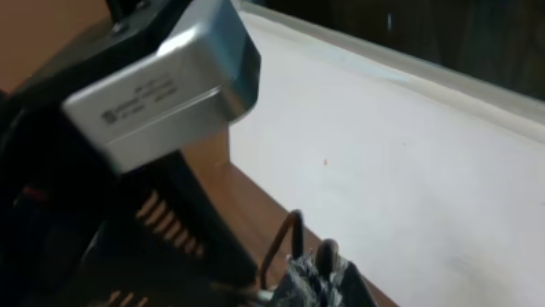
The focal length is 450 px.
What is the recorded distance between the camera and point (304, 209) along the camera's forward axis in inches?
34.27

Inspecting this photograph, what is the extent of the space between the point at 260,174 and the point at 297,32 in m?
0.35

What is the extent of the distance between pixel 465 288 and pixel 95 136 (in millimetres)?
575

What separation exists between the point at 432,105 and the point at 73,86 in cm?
49.7

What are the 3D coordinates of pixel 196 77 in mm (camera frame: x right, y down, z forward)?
(-18, -18, 109)

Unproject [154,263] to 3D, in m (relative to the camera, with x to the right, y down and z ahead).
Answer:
(-0.039, 0.037, 0.155)

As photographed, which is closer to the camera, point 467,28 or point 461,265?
point 467,28

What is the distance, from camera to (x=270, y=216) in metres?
0.92

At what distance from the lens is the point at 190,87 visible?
0.11 m

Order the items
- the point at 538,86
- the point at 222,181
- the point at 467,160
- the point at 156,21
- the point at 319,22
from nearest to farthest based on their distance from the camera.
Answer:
the point at 156,21 < the point at 538,86 < the point at 467,160 < the point at 319,22 < the point at 222,181

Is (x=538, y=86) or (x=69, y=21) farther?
(x=69, y=21)

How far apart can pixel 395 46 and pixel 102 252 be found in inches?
22.62

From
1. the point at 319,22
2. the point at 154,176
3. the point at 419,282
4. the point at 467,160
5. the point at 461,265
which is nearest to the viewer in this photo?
the point at 154,176

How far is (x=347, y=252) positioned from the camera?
78.5cm

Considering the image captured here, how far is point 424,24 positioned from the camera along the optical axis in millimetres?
580

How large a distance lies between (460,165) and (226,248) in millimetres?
430

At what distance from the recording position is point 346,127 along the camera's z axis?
699 mm

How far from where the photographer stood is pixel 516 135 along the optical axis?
0.46m

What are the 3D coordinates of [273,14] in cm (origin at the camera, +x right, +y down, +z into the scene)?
(0.3, -26.5, 85.0)

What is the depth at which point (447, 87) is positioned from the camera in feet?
1.75

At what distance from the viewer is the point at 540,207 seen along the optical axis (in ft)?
1.49

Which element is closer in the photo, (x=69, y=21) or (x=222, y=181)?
(x=69, y=21)

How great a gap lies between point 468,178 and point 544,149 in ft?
0.34
